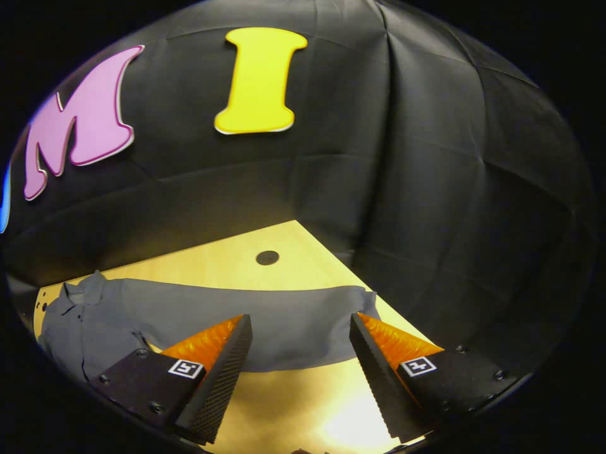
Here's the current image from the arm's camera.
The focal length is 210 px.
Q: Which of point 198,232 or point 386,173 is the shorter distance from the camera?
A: Point 198,232.
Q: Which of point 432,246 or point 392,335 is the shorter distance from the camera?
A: Point 392,335.
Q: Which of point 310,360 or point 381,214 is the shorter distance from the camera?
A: Point 310,360.
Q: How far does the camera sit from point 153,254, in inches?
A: 16.3 inches.
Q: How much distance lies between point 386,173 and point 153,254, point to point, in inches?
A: 27.5 inches.
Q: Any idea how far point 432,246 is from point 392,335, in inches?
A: 20.4 inches.
